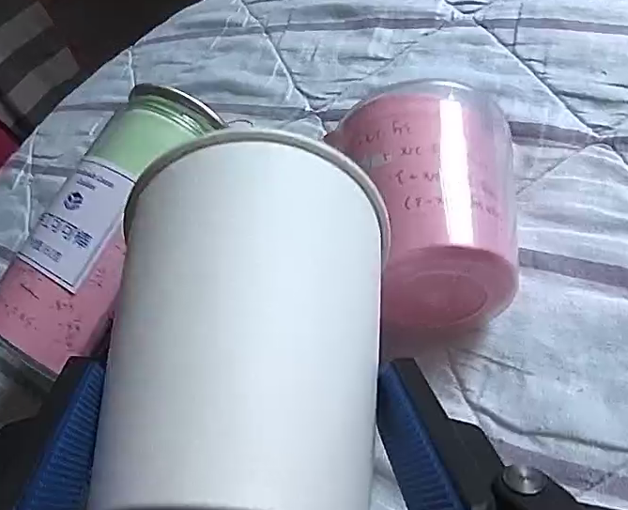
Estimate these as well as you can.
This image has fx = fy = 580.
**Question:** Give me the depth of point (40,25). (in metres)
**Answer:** 0.904 m

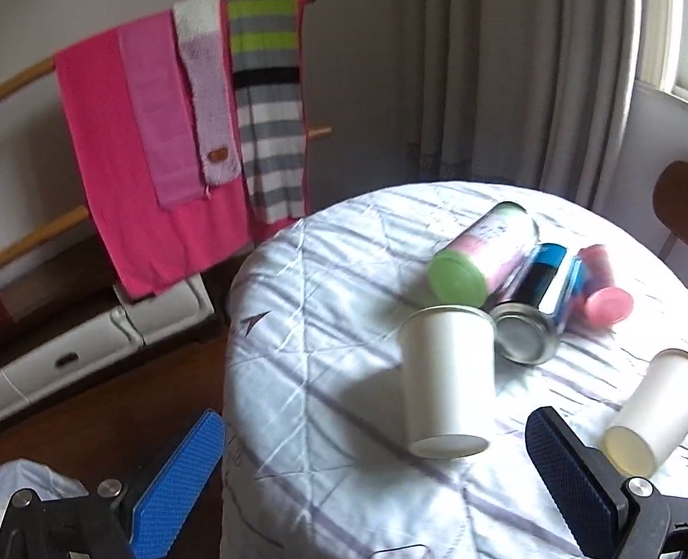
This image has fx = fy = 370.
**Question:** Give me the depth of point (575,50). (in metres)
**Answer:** 0.628 m

